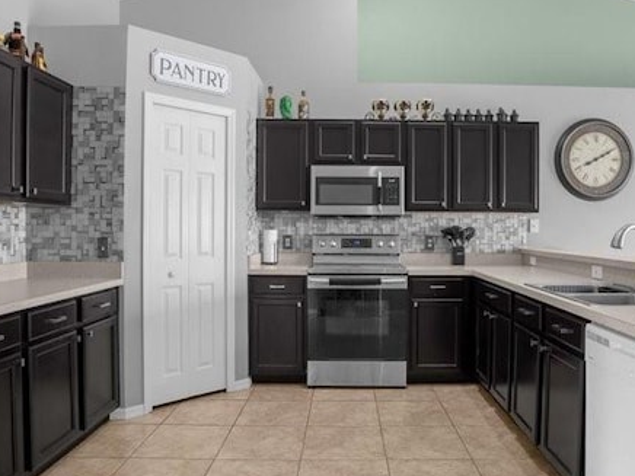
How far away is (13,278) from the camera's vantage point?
347cm

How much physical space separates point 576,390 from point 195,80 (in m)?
3.14

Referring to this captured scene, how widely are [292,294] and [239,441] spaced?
1.36 m

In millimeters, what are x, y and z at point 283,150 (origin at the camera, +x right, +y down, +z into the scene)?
(-290, -768, 4575)

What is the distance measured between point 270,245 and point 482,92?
2570 millimetres

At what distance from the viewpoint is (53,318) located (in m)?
2.77

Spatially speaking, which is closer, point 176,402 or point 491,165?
point 176,402

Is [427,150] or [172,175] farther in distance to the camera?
[427,150]

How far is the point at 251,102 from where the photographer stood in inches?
173

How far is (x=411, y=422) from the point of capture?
11.0 feet

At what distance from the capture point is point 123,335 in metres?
3.54

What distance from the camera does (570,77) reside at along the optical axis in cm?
517

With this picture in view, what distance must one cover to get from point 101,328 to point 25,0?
7.65ft

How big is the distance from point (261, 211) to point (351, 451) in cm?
250

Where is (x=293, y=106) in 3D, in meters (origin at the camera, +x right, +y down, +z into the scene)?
(-0.22, -1.26, 4.99)

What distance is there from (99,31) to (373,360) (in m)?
3.09

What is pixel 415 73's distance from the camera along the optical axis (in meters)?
5.16

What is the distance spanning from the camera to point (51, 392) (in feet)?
9.03

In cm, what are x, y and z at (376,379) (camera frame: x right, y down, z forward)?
(48, 114, 410)

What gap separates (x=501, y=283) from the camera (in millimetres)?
3391

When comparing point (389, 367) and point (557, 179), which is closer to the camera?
point (389, 367)
